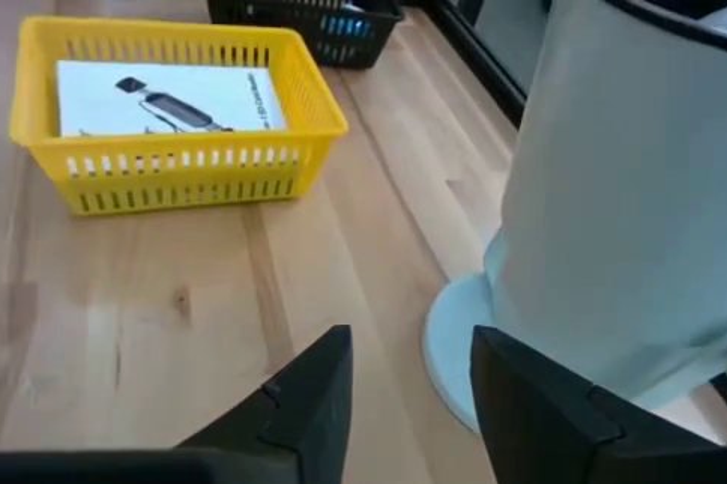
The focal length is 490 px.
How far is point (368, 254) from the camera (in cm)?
28.3
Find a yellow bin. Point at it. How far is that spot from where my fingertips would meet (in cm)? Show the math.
Where the fingertips would meet: at (421, 351), depth ≈ 10.9 cm
Yellow bin: at (131, 173), depth ≈ 23.5 cm
Forward = object depth - fingertip depth = 23.5 - 10.9 = 12.6 cm
Right of the fingertips ≈ -12.7 cm
Down from the fingertips ≈ -6.4 cm
Straight-line distance = √(forward² + right² + down²) = √(12.6² + (-12.7)² + (-6.4)²) = 19.0 cm
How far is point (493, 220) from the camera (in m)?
0.330
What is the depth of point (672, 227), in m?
0.121
